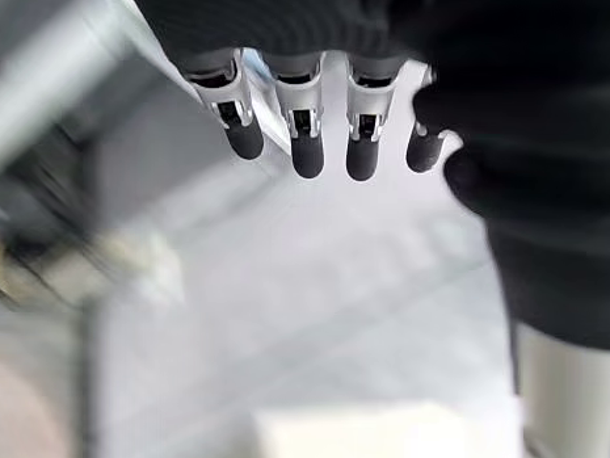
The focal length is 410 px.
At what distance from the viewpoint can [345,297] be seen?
72.0 centimetres

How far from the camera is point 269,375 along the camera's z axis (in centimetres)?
73.5

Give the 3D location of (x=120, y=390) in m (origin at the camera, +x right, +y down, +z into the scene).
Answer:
(-0.375, 0.331, 0.881)

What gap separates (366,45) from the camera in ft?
0.20

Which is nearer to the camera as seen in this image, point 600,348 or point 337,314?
point 600,348

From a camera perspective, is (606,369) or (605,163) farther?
(606,369)

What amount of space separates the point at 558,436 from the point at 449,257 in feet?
1.90

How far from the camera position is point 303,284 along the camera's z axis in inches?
30.27

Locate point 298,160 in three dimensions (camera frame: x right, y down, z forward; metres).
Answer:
(-0.002, -0.027, 0.163)

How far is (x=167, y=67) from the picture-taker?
68.8 centimetres

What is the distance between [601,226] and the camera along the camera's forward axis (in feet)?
0.20

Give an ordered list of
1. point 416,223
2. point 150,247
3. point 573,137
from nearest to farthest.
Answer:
point 573,137 → point 416,223 → point 150,247

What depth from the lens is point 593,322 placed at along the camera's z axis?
0.07 metres

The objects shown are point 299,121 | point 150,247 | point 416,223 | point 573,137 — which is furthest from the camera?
point 150,247

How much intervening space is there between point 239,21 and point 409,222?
2.229 ft

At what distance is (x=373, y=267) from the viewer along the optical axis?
0.71 meters

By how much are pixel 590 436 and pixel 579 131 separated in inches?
3.71

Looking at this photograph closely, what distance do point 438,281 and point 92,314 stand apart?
79.3 centimetres

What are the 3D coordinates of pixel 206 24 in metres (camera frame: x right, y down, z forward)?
(-0.014, -0.030, 0.063)

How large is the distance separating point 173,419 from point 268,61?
837mm

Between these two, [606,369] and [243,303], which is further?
[243,303]

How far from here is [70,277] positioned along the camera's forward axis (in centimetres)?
94.9

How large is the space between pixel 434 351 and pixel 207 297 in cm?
47.0
